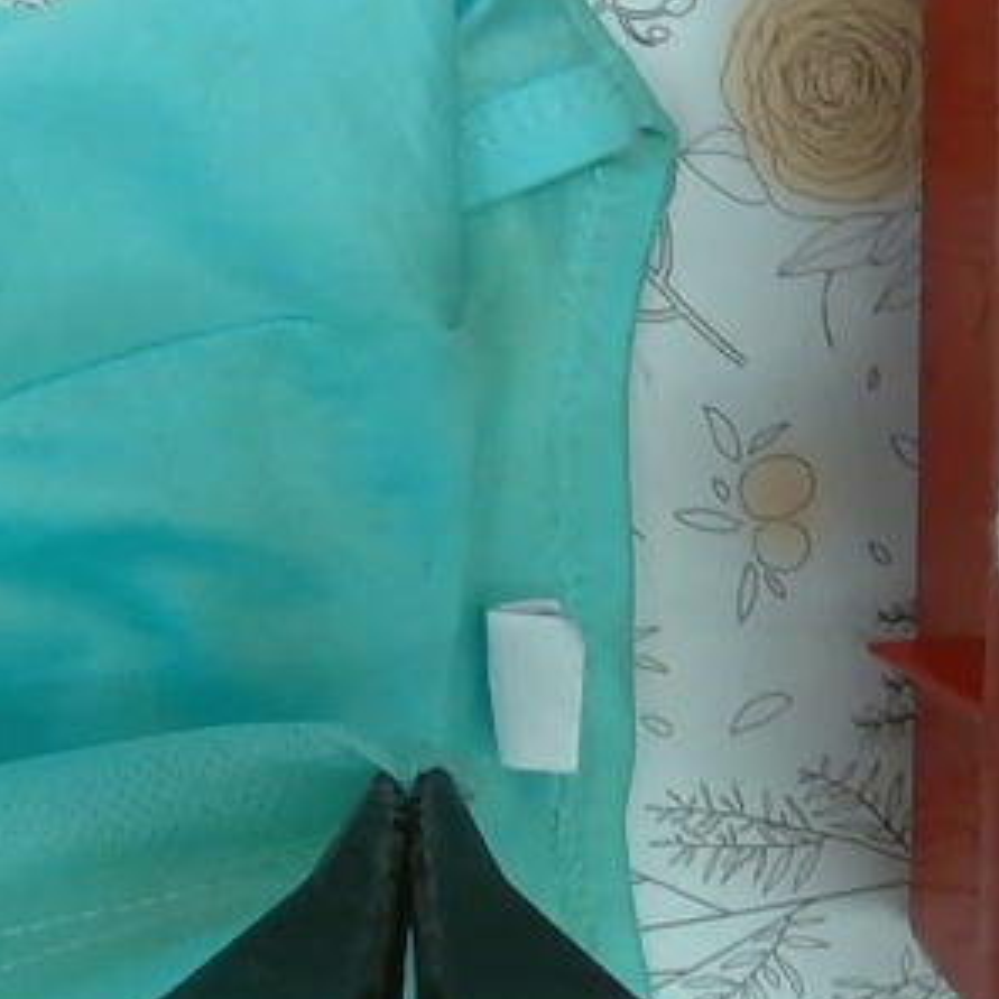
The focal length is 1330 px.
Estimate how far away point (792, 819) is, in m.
0.234
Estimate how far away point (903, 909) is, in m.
0.239
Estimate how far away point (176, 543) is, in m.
0.214
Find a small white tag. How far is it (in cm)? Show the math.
Pixel: (536, 684)
Opposite edges: (534, 600), (534, 771)
Size in the image = 771 - 600 = 171 px
True size ~ 2.9 cm
Depth = focal length * true size / size in the image = 1330 * 2.9 / 171 = 22.6 cm
